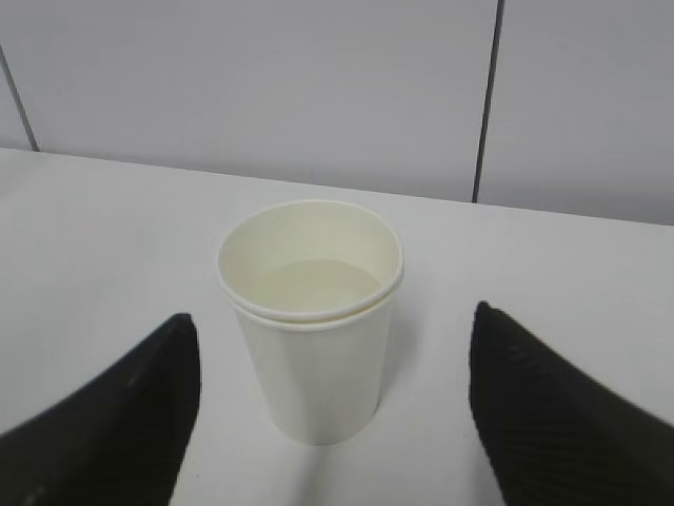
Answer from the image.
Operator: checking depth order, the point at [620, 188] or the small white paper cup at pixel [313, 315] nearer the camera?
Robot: small white paper cup at pixel [313, 315]
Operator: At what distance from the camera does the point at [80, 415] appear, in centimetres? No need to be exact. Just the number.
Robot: 8
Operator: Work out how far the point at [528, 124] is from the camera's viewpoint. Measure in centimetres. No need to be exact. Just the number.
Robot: 36
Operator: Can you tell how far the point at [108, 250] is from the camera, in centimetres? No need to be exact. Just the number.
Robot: 36
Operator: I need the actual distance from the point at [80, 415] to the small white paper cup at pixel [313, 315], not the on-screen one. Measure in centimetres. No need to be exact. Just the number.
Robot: 10
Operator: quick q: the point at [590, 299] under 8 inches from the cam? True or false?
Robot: false
